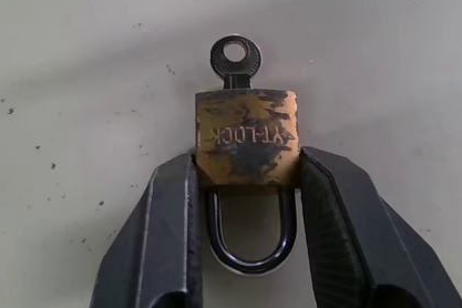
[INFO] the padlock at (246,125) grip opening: 2 cm
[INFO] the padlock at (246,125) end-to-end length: 5 cm
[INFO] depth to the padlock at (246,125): 9 cm
